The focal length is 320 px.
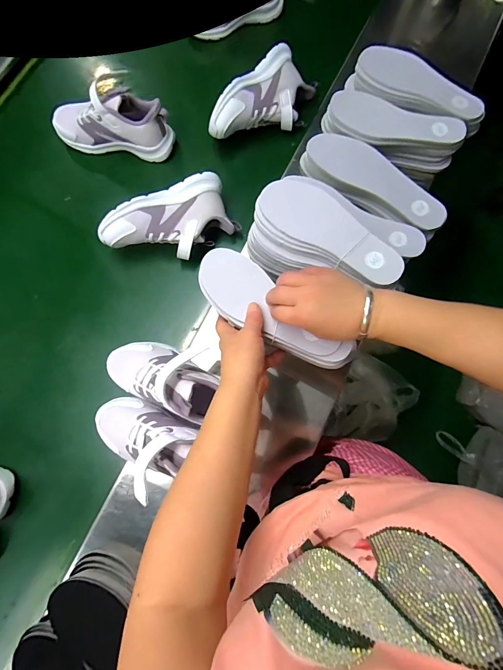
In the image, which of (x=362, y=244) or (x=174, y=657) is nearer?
(x=174, y=657)

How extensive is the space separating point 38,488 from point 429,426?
1283mm

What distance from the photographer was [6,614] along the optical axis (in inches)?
18.23

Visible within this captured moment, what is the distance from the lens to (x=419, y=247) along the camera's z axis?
1.605 feet

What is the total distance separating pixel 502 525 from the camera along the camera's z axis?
0.178m

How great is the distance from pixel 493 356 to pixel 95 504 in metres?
0.562

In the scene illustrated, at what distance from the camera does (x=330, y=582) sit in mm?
193

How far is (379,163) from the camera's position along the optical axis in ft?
1.647

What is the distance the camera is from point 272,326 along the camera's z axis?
1.245 feet

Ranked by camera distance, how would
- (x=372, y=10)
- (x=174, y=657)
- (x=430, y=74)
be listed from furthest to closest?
(x=372, y=10)
(x=430, y=74)
(x=174, y=657)

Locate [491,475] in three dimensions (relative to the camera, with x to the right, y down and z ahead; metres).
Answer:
(0.710, 0.416, 0.956)

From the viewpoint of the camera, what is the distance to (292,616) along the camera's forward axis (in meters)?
0.177

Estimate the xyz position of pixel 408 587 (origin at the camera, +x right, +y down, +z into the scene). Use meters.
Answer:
(0.086, 0.138, 0.176)

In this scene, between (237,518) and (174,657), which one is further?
(237,518)

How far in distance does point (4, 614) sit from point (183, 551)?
1.451 ft

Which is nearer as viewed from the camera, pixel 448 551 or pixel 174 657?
pixel 448 551

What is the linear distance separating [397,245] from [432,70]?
12.48 inches

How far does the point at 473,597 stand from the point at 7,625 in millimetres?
622

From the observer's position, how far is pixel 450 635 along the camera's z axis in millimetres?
148

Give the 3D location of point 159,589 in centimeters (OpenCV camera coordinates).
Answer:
(-6.6, 18.3, 23.1)

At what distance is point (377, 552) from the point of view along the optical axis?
7.90 inches

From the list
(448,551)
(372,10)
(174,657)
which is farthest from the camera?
(372,10)

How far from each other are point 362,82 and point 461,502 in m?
0.636
